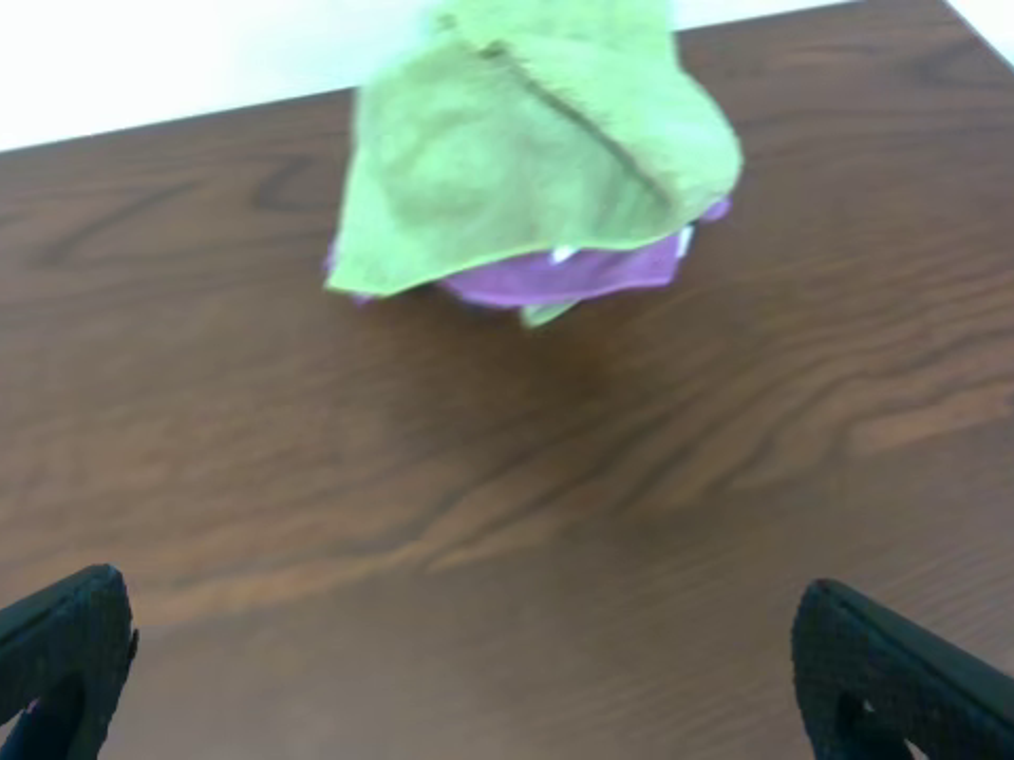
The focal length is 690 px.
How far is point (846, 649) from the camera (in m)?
0.081
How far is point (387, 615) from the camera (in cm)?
31.8
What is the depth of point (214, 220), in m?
0.439
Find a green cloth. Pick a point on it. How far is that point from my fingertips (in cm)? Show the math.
Where the fingertips would meet: pixel (455, 628), depth ≈ 9.5 cm
Green cloth: pixel (543, 140), depth ≈ 31.5 cm
Forward = object depth - fingertip depth = 31.5 - 9.5 = 22.0 cm
Right of the fingertips ≈ 4.0 cm
Down from the fingertips ≈ -14.4 cm
Total distance = √(forward² + right² + down²) = √(22.0² + 4.0² + (-14.4)²) = 26.6 cm
